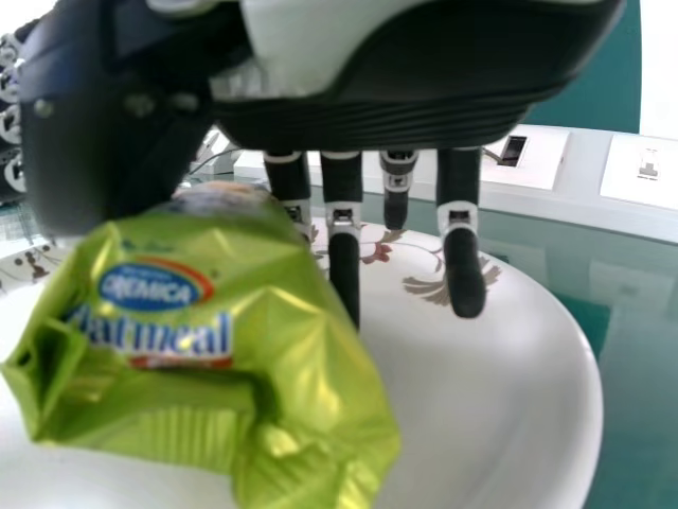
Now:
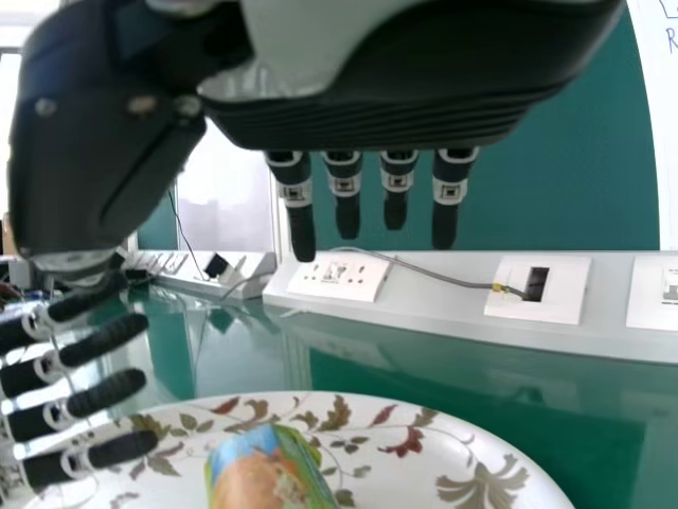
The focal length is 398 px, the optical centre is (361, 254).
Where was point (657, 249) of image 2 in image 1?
[636, 133]
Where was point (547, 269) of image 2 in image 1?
[524, 138]
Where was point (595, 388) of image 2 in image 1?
[566, 242]
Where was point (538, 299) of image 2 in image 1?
[513, 164]
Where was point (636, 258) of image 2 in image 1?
[614, 136]
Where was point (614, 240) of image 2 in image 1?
[594, 120]
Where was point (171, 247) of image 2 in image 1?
hidden
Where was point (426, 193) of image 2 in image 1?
hidden
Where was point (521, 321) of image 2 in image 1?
[494, 185]
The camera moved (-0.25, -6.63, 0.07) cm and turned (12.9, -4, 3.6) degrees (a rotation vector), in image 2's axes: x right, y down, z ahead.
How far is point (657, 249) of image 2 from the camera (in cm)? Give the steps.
Match in image 1: (636, 133)
Lens distortion: too large to triangulate
Estimated depth ~ 38.4 cm
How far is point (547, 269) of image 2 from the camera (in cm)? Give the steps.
Match in image 1: (524, 138)
Lens distortion: too large to triangulate
Estimated depth ~ 43.7 cm
